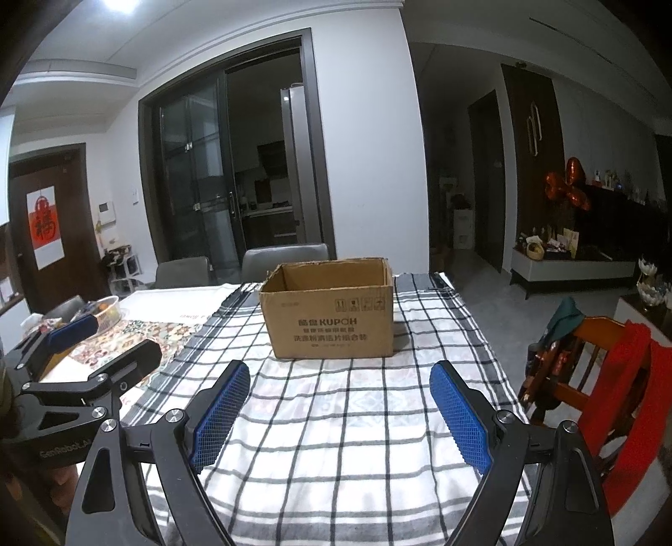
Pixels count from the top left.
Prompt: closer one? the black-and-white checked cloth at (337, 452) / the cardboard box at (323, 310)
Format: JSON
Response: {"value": "black-and-white checked cloth"}

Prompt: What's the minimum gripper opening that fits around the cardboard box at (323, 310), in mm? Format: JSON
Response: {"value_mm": 229}

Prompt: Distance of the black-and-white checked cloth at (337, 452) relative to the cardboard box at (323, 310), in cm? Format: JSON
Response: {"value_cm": 23.2}

